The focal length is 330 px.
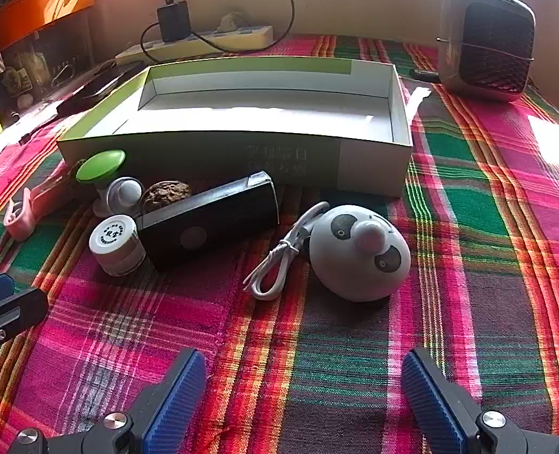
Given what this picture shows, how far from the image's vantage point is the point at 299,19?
0.500 metres

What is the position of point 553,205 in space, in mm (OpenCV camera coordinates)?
(195, -24, 176)

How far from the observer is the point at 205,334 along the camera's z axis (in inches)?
5.07

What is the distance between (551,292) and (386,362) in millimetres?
105

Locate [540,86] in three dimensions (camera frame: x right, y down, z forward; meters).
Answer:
(0.493, -0.297, 0.448)

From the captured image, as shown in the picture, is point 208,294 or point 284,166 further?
point 284,166

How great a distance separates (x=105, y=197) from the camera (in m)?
0.183

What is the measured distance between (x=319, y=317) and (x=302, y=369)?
0.94 inches

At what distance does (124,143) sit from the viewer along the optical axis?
193mm

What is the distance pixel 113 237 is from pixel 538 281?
22.0 centimetres

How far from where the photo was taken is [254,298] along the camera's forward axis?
0.140 meters

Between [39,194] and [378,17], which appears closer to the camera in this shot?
[39,194]

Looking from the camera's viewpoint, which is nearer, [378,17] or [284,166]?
[284,166]

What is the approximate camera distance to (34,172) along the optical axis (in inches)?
9.91

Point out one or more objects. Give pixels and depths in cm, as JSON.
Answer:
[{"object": "plaid counter", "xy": [544, 285], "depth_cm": 13.0}, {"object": "open box", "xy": [250, 157], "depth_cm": 18.2}, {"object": "panda-faced gadget", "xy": [360, 253], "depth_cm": 13.1}]

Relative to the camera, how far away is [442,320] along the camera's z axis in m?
0.125

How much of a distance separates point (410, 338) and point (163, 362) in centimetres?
10.2

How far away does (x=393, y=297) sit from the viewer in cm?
13.6
